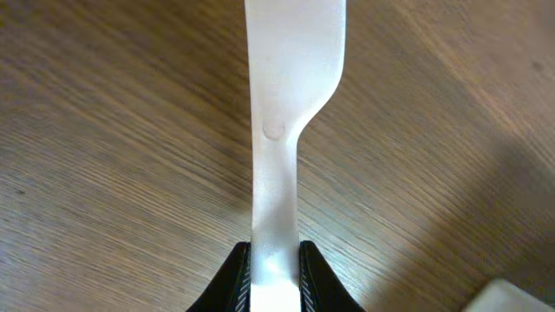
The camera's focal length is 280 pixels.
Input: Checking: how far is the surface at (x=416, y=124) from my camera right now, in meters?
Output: The depth is 0.133 meters.
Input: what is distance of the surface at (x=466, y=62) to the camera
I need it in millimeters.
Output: 127 millimeters.
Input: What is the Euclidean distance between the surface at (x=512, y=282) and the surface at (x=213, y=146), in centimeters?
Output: Roughly 20.9 centimeters.
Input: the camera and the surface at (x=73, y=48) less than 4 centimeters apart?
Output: no
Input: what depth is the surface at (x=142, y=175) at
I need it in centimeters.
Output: 11.9 centimeters from the camera.
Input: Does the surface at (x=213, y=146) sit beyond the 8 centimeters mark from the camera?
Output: yes
